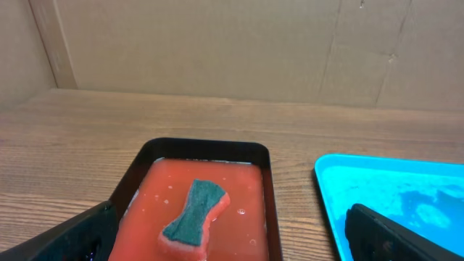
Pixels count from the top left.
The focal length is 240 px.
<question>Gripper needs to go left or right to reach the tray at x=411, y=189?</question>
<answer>Right</answer>
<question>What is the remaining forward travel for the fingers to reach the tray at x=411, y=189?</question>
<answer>Roughly 198 mm</answer>
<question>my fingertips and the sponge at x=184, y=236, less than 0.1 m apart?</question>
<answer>No</answer>
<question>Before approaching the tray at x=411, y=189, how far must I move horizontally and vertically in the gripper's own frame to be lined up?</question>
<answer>Right by 261 mm, then down by 154 mm</answer>
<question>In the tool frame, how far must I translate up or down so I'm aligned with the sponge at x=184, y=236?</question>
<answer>Down by 126 mm</answer>
